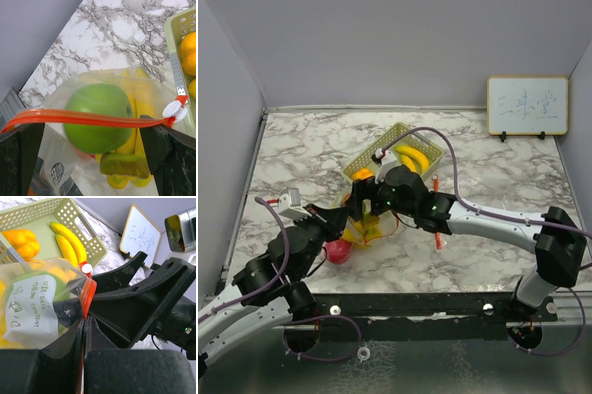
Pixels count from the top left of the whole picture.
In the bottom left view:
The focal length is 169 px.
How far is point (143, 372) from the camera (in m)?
0.03
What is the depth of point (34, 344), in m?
0.15
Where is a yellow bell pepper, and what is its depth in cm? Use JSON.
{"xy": [19, 241], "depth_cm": 31.3}
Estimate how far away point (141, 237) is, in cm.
83.2
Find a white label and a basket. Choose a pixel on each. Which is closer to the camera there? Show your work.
White label: pixel (32, 307), depth ≈ 14.5 cm
Basket: pixel (19, 217), depth ≈ 37.2 cm
Depths: 14.5 < 37.2
Answer: white label
